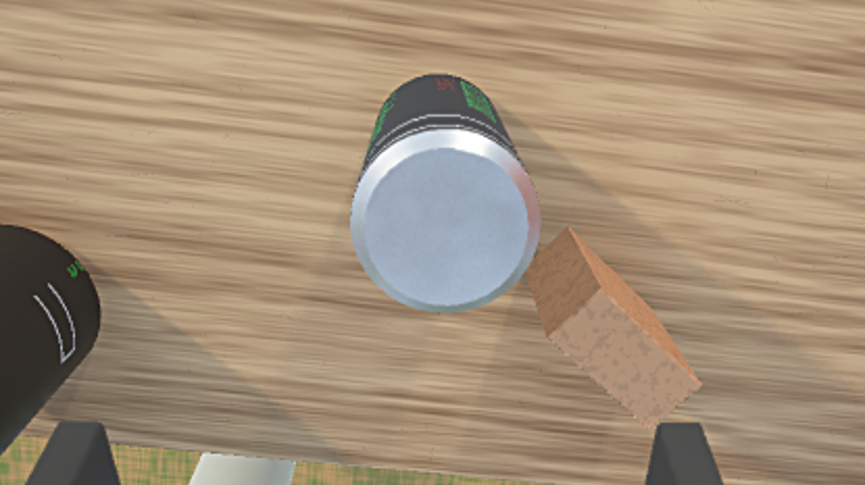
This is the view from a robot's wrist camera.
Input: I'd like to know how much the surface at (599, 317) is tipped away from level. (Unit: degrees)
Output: 0 deg.
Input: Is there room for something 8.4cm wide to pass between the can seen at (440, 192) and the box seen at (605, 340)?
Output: No.
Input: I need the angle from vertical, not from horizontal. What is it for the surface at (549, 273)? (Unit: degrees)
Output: 0 deg.
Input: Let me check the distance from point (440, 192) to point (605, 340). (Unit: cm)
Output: 10.8cm.
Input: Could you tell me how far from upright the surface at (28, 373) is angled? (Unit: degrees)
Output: 0 deg.
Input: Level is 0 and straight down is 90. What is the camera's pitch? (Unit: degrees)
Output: 72 deg.
